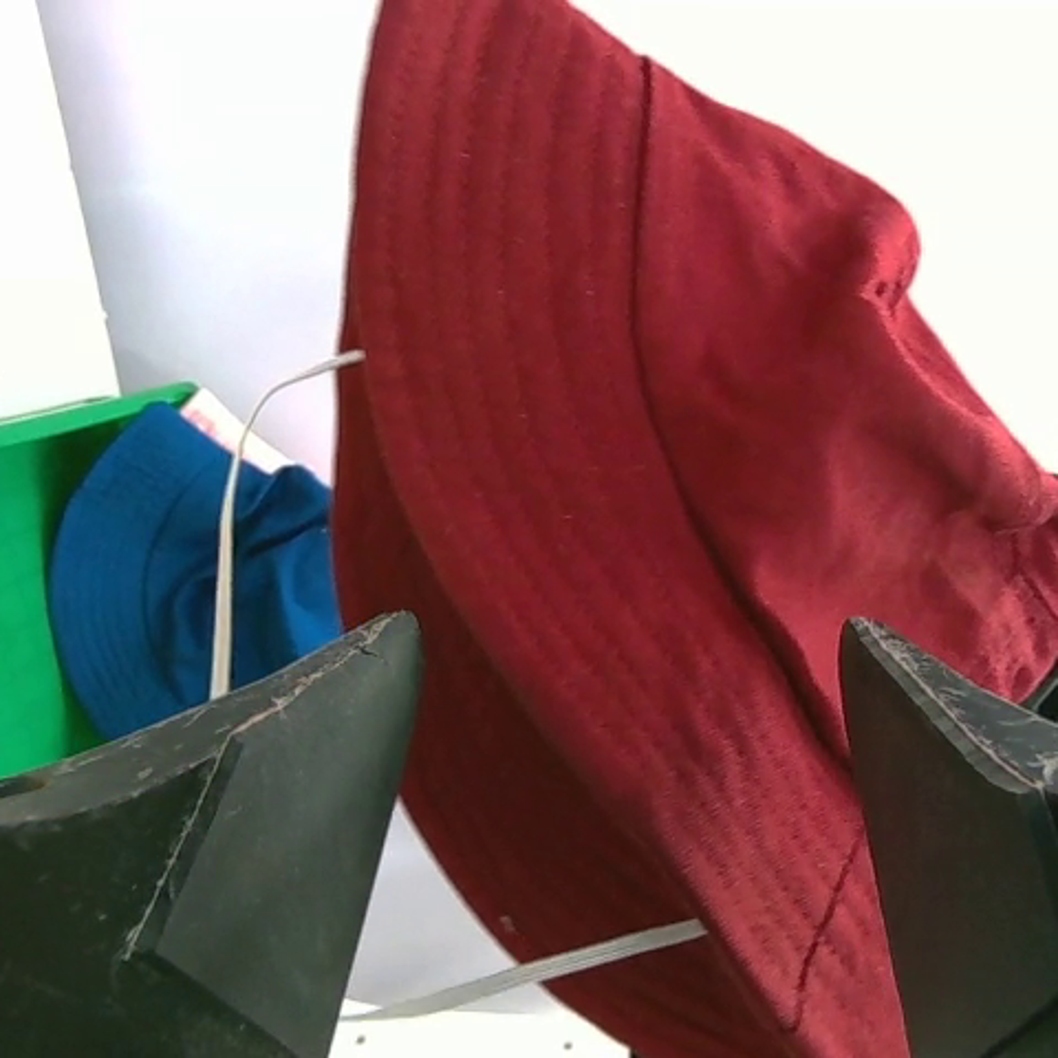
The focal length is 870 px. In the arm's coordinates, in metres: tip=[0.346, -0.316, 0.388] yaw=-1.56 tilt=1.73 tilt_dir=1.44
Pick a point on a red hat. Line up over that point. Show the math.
Red hat: pixel (662, 430)
Where the gripper would land: (559, 644)
Offset right in the image ≈ -0.043 m, ignoring height (the point only appears right of the landing spot because of the viewpoint)
Offset up in the image ≈ 0.000 m
Image right, in the arm's axes = (cos(yaw), sin(yaw)) = (cos(-1.56), sin(-1.56)) = (0.011, -1.000)
Image up, in the arm's axes = (-sin(yaw), cos(yaw)) = (1.000, 0.011)
Move = offset right × image right + offset up × image up = -0.043 × (0.011, -1.000) + 0.000 × (1.000, 0.011) = (0.000, 0.043) m
Goal = tip + move = (0.346, -0.316) + (0.000, 0.043) = (0.346, -0.273) m
Distance to move = √(0.000² + 0.043²) = 0.043 m
Already lined up (within 0.02 m)? 0.043 ≥ 0.02, so no
